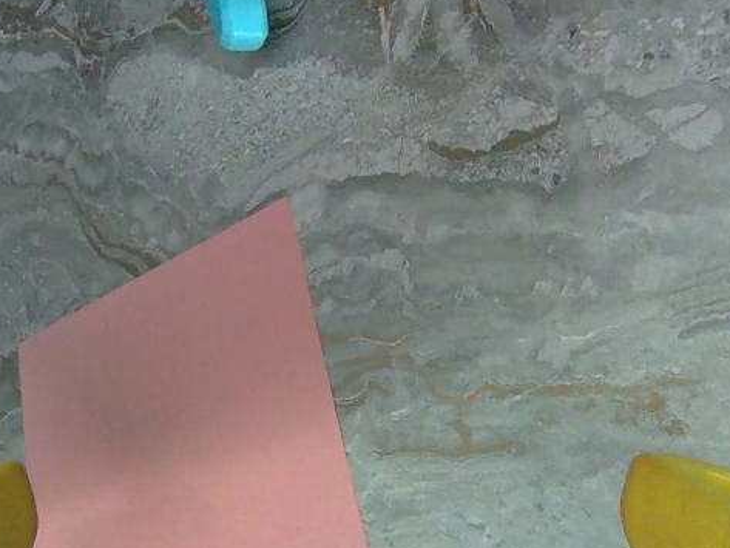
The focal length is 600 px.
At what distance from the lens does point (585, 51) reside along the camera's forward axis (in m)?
0.173

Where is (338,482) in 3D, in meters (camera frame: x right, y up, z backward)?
(-0.009, -0.069, -0.200)

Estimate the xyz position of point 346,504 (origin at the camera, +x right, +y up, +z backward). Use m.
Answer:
(-0.006, -0.075, -0.197)

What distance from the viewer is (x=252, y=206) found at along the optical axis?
234 mm

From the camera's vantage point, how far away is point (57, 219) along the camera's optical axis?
0.308m

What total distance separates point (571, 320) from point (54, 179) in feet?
0.906

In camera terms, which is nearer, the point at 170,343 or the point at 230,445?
the point at 230,445

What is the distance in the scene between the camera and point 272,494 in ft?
0.702

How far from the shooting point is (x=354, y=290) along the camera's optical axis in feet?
0.672

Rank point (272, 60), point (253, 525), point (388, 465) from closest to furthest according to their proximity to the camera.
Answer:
point (388, 465) < point (253, 525) < point (272, 60)

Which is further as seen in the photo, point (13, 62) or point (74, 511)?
point (13, 62)

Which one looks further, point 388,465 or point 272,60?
point 272,60

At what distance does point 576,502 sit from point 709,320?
0.187 ft

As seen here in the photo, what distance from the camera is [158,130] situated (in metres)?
0.272

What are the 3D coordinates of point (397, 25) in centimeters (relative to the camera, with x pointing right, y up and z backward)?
(1.1, 8.6, -20.7)

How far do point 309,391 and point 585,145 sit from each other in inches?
4.64

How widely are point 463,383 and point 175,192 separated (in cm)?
15.4

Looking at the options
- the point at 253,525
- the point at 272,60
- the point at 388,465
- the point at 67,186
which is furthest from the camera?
the point at 67,186

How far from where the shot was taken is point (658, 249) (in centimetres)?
15.8

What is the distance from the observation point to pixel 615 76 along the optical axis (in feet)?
0.550

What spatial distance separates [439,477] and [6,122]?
13.16 inches

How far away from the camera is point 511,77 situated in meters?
0.183

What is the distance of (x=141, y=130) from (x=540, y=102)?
188mm
